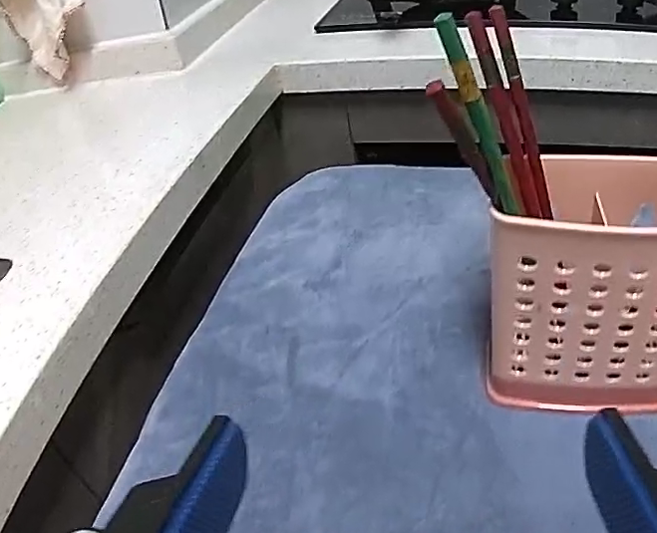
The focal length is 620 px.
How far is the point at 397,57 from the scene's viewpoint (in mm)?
683

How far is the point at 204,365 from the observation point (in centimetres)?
43.9

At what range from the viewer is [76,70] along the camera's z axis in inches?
31.42

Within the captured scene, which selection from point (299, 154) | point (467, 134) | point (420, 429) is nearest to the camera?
point (467, 134)

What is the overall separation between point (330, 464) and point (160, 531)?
0.948ft

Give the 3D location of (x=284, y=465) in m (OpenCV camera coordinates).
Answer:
(-0.029, 0.122, 0.363)

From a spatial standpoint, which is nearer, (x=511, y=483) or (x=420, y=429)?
(x=511, y=483)

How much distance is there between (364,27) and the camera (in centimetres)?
77.4

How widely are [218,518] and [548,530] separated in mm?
262

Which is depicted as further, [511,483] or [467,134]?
[511,483]

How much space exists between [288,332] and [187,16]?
1.763ft

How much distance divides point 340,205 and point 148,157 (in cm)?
20.0

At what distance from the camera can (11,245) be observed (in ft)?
1.67

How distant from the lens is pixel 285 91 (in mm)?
740

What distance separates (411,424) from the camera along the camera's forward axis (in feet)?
1.22

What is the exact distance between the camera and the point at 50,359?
38.9 cm

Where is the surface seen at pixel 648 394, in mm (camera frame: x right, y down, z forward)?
(194, 80, 335)

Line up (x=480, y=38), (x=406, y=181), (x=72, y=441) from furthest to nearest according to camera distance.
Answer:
(x=406, y=181) > (x=72, y=441) > (x=480, y=38)

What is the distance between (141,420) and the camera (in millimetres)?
508

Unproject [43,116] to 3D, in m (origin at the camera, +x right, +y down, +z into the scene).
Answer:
(-0.392, -0.199, 0.753)

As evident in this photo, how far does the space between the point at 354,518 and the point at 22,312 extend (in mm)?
290

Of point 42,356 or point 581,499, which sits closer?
point 581,499

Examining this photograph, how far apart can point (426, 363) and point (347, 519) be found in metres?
0.12
